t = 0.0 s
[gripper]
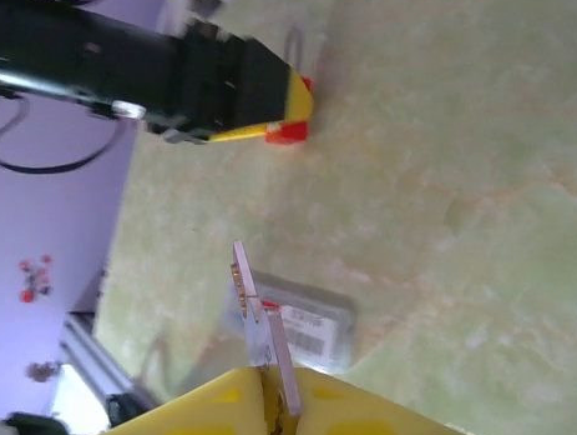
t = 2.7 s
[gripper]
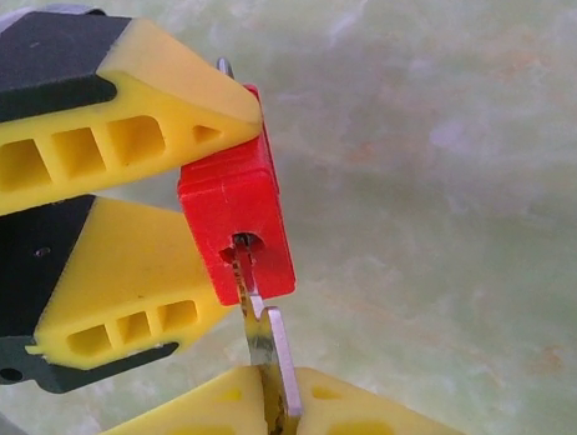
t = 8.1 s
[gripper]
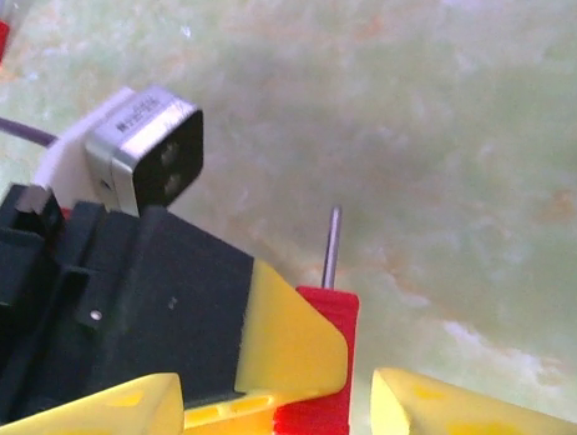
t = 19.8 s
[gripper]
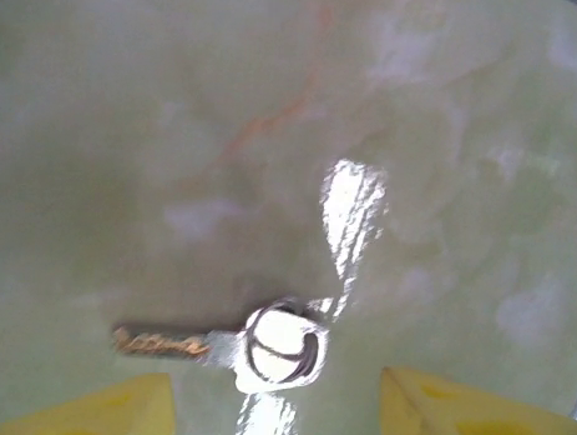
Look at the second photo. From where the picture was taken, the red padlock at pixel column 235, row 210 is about 0.11 m away.
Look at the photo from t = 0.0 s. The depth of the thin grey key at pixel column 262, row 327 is 0.09 m.
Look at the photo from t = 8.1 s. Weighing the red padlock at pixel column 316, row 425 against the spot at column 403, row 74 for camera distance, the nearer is the red padlock at pixel column 316, row 425.
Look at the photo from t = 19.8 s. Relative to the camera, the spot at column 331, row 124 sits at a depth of 0.11 m.
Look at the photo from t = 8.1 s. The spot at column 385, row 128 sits 0.22 m from the camera.
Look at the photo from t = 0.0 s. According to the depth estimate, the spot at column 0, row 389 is 0.65 m from the camera.
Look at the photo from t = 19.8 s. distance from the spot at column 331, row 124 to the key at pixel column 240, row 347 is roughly 0.06 m
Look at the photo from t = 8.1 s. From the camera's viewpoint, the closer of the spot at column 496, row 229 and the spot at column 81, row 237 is the spot at column 81, row 237.
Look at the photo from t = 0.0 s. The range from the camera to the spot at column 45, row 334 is 0.67 m.
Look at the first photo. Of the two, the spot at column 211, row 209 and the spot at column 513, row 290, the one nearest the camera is the spot at column 513, row 290.
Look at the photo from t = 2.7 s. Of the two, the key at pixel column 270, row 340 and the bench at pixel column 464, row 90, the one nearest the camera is the key.
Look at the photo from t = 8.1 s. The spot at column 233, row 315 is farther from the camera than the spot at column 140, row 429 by 0.05 m.
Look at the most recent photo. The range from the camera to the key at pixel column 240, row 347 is 0.12 m.
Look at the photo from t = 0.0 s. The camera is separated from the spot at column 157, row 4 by 0.69 m.
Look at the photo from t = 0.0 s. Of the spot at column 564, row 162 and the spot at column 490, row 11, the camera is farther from the spot at column 490, row 11.
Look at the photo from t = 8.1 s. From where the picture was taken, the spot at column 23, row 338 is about 0.11 m away.
